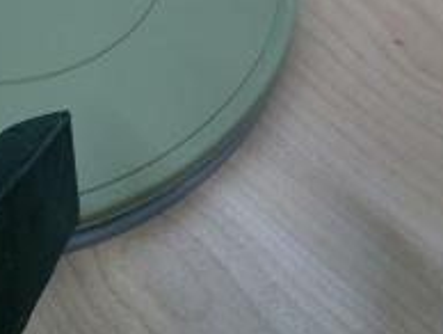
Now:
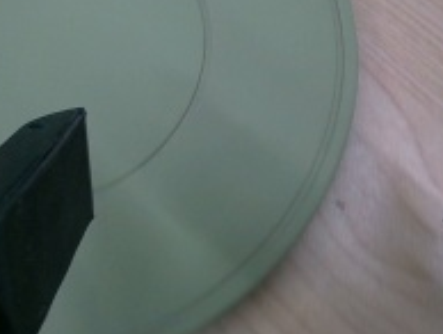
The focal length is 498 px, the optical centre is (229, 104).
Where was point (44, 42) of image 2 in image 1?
out of view
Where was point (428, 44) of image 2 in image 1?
out of view
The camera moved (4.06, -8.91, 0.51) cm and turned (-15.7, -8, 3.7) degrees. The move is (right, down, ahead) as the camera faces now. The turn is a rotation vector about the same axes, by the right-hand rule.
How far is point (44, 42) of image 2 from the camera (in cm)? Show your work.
Same point in image 1: out of view, so can't triangulate
Depth ≈ 14.3 cm
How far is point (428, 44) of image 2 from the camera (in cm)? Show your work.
Same point in image 1: out of view, so can't triangulate
Depth ≈ 14.0 cm
